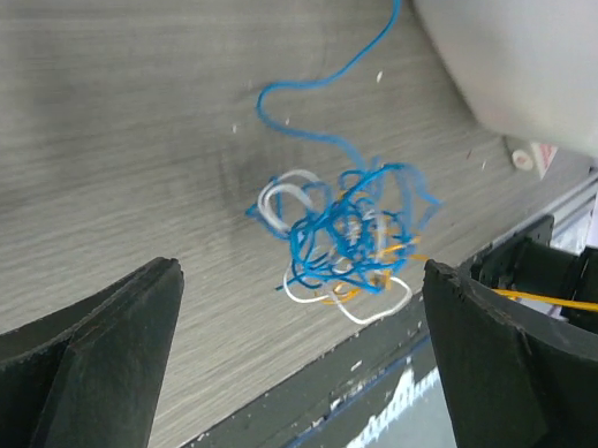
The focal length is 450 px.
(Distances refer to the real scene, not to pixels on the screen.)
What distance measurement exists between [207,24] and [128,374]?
156mm

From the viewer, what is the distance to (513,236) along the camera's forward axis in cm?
51.6

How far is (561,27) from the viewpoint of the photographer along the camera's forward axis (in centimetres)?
21.5

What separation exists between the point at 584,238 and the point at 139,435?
0.82m

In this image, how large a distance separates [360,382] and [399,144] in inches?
7.78

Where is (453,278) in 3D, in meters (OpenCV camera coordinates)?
(0.041, 0.014, 0.119)

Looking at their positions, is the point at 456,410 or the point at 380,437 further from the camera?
the point at 380,437

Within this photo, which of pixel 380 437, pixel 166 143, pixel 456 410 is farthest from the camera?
pixel 380 437

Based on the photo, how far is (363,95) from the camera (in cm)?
28.3

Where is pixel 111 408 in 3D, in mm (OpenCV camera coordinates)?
(-40, 39, 97)

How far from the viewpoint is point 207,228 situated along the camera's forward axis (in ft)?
0.76

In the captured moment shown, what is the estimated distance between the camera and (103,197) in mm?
192

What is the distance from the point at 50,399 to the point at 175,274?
7.2 cm

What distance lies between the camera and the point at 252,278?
0.863ft

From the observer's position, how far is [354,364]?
363 millimetres

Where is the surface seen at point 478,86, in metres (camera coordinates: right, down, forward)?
(0.127, -0.097, 0.312)

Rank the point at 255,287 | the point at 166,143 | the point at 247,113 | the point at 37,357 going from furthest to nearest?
the point at 255,287, the point at 247,113, the point at 166,143, the point at 37,357

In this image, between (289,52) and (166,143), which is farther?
(289,52)

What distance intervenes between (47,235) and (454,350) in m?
0.16

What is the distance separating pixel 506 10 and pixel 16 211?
250 mm

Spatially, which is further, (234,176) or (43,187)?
(234,176)

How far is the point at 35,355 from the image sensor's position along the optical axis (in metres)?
0.07

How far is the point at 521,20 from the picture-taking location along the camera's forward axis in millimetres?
230
